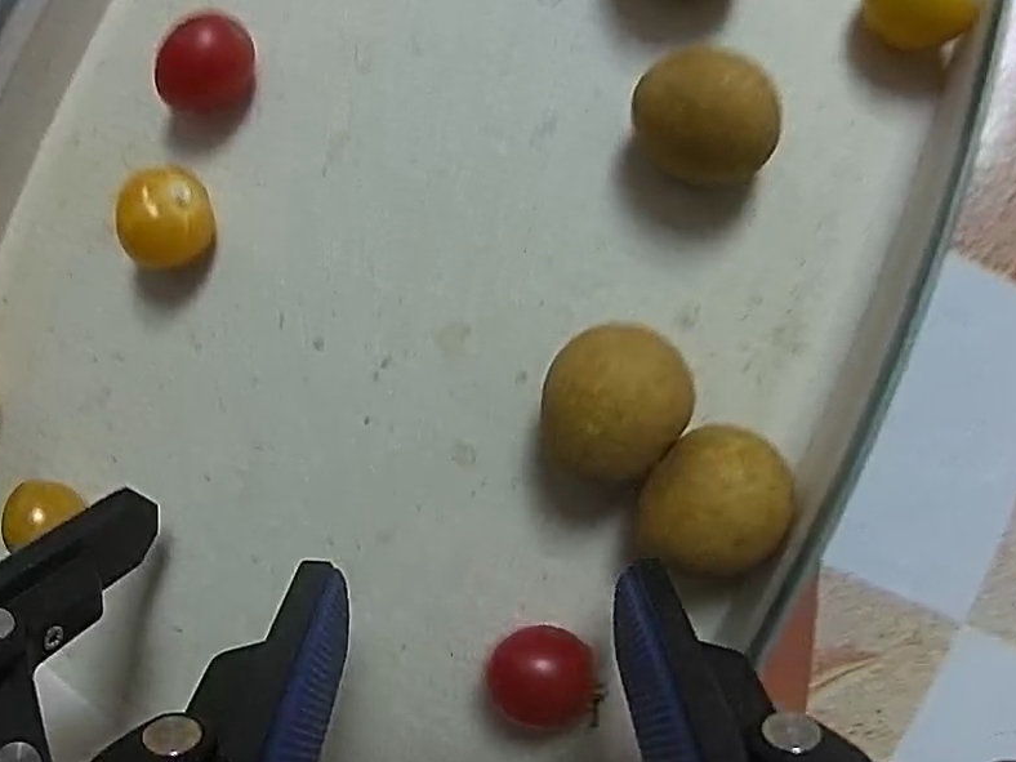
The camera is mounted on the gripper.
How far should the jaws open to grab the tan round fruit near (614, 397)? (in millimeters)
24 millimeters

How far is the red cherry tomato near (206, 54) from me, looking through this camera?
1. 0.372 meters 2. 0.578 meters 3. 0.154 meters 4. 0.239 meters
3.

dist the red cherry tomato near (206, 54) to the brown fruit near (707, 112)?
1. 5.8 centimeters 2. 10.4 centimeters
2.

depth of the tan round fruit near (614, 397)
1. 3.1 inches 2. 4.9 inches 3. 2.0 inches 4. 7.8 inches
2.

